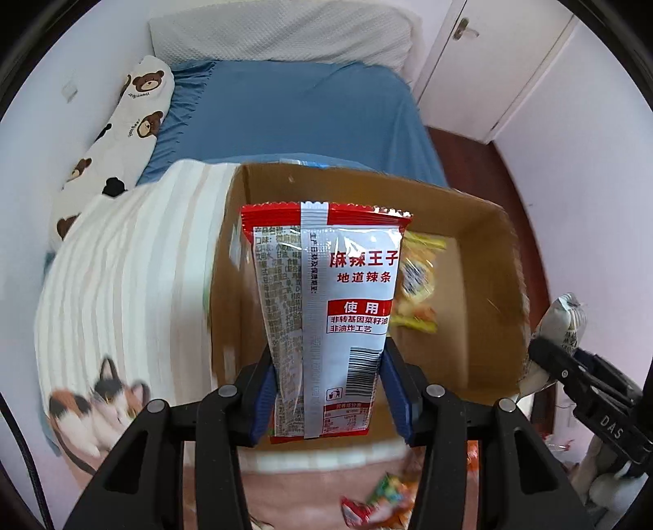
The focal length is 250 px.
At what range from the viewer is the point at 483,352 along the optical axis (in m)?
0.291

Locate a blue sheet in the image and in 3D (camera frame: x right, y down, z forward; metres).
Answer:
(294, 114), at (-0.118, -0.627, 0.852)

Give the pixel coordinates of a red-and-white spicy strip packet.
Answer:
(327, 302)

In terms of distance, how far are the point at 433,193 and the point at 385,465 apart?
14.00 inches

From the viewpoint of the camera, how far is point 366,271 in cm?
8.4

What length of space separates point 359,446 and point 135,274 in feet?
1.175

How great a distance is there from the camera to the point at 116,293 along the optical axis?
234mm

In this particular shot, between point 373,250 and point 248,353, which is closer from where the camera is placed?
point 373,250

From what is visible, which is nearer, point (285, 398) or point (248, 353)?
point (285, 398)

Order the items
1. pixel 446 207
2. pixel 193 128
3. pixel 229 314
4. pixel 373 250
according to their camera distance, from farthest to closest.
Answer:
pixel 193 128
pixel 446 207
pixel 229 314
pixel 373 250

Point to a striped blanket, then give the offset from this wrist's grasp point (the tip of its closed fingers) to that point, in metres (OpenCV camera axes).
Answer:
(123, 285), offset (-0.253, -0.017, 0.108)

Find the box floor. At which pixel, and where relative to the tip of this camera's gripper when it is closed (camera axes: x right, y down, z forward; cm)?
(450, 346), offset (17.8, 7.1, 17.7)

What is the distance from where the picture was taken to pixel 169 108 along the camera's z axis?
2.508 feet

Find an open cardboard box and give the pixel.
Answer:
(469,212)

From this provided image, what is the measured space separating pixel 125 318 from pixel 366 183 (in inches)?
12.58

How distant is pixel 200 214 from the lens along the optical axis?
29.4 centimetres

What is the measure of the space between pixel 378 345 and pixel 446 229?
29.0cm

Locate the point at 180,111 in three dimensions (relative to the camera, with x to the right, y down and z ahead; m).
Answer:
(-0.618, -0.690, 0.773)

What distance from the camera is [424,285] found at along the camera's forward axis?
0.283 metres

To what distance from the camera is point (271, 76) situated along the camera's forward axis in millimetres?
906

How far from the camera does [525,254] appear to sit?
1.372 m

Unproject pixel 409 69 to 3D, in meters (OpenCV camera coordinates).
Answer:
(0.541, -1.277, 1.121)

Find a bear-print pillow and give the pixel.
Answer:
(118,135)
